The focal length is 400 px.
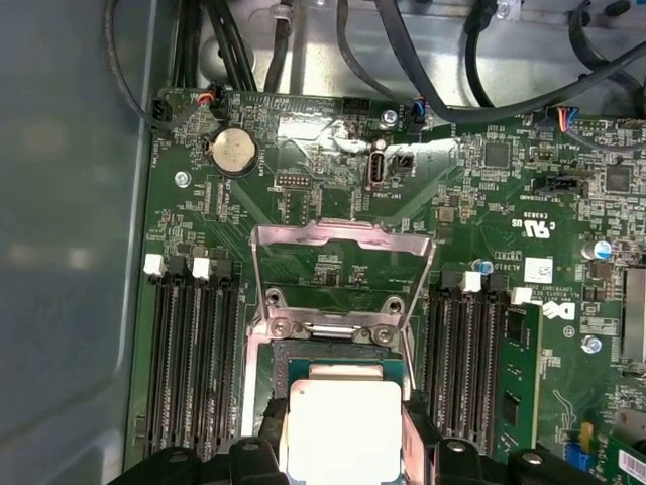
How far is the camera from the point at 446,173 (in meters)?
0.188

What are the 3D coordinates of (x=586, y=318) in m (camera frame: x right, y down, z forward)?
(0.124, 0.033, 0.185)

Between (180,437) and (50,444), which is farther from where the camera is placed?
(180,437)

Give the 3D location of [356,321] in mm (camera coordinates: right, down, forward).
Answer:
(16, 33, 181)

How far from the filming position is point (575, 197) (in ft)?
0.615

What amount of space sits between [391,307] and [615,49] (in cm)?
17.8

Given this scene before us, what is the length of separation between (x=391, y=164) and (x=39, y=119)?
0.135m

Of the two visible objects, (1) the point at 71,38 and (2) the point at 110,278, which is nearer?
(1) the point at 71,38

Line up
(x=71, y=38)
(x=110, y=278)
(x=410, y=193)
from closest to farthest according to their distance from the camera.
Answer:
(x=71, y=38) < (x=110, y=278) < (x=410, y=193)

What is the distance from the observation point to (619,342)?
0.185 meters

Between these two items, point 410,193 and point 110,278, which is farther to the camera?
point 410,193

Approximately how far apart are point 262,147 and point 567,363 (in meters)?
0.175

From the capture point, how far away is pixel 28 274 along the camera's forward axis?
0.384 feet

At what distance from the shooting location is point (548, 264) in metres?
0.186

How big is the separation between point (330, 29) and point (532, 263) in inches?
6.02

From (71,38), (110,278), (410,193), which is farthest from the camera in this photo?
(410,193)

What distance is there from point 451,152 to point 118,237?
154 millimetres

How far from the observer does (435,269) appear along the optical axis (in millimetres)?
186

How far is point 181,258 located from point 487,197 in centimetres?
14.1

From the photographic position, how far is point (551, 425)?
0.602ft

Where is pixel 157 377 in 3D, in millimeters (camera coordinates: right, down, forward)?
(-75, 59, 181)

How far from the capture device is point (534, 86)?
0.667 ft

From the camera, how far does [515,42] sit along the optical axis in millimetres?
204
